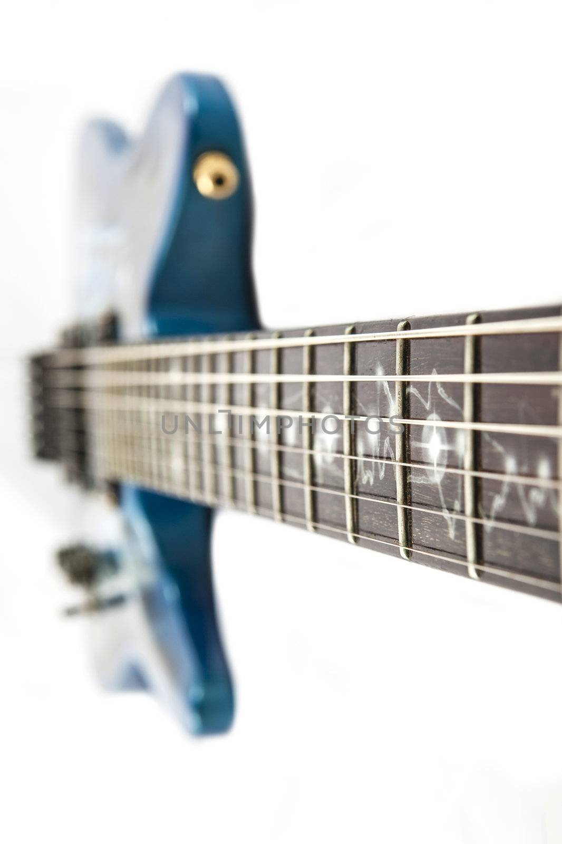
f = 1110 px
Question: Please, the length of the fret located at (x=470, y=451)?
Answer: 5.4 centimetres

